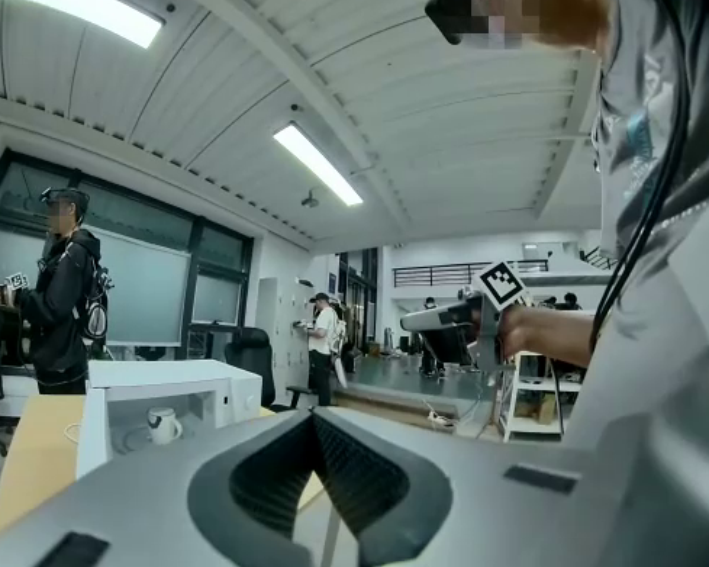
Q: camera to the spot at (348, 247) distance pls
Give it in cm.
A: Roughly 402cm.
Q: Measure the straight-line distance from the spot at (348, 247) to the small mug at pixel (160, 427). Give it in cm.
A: Roughly 383cm.
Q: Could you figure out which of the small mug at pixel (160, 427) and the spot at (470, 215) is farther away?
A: The spot at (470, 215).
